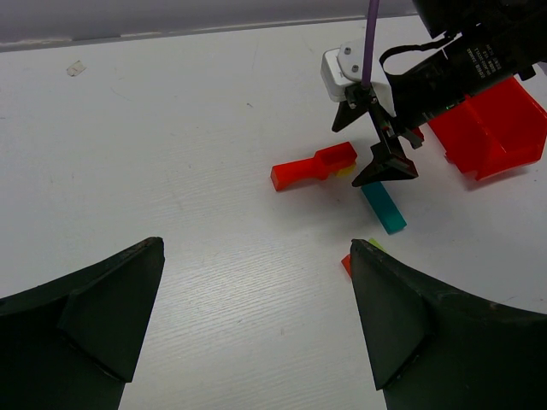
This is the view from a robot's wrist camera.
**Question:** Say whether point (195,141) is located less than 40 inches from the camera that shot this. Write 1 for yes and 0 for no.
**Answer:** 1

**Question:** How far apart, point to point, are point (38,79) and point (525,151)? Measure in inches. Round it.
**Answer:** Going straight from point (38,79) to point (525,151) covers 29 inches.

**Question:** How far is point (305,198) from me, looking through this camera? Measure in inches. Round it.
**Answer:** From where the picture was taken, point (305,198) is about 18 inches away.

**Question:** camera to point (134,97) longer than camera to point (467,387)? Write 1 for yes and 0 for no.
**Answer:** 1

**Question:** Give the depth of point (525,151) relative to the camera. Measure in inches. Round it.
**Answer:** The photo places point (525,151) at a depth of 20 inches.

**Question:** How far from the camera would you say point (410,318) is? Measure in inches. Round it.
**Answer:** The range from the camera to point (410,318) is 3 inches.

